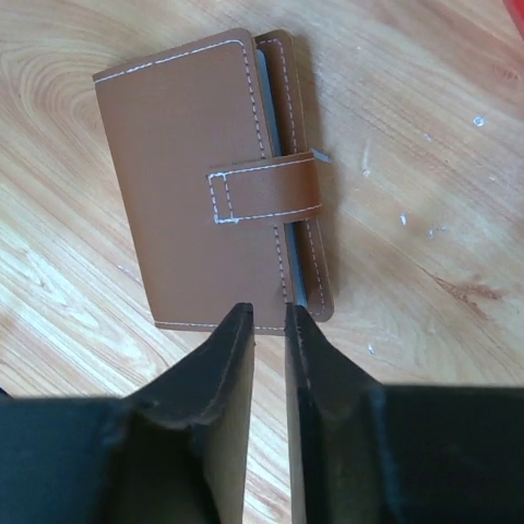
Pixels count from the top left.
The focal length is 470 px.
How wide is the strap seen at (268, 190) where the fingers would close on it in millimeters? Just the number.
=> 21
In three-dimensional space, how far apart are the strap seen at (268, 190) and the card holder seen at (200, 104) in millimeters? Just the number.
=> 37
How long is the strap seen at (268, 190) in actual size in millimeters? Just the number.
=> 37
